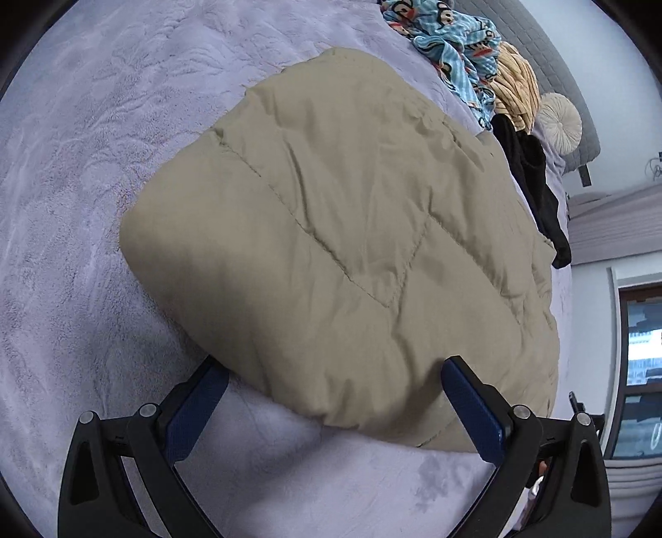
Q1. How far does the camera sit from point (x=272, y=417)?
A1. 11.4 centimeters

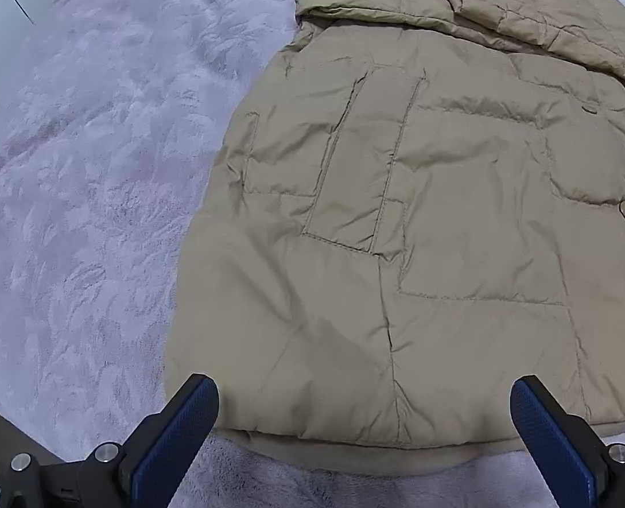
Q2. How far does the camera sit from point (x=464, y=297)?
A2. 16.4 centimeters

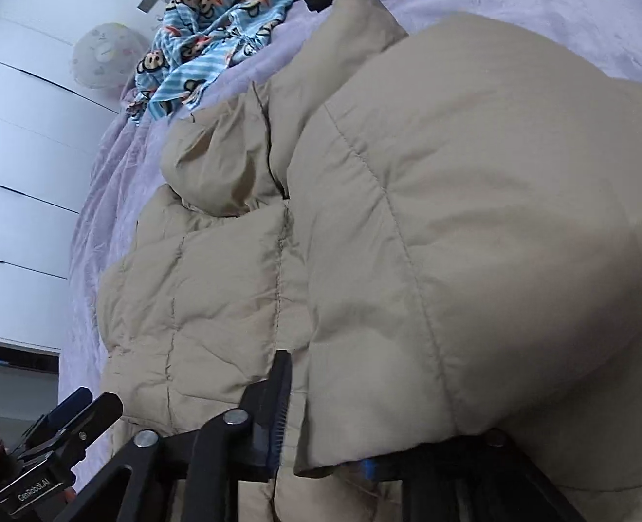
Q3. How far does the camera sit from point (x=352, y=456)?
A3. 7.0 centimeters

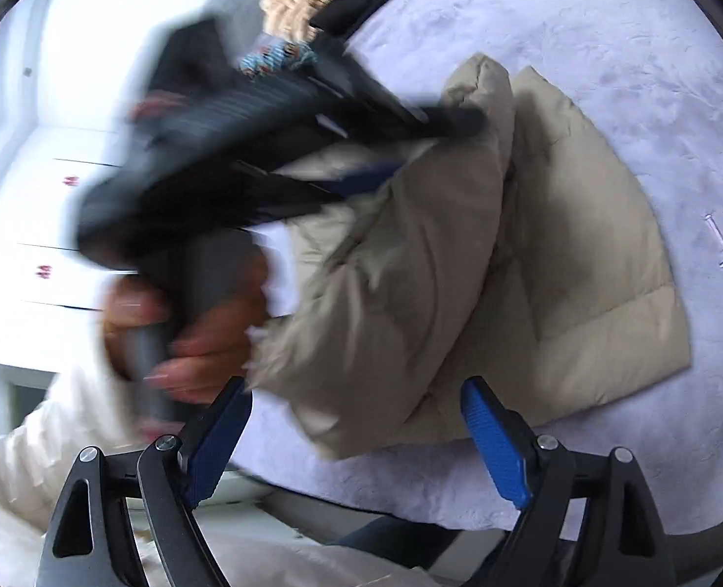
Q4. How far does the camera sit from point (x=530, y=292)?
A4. 17.0 centimeters

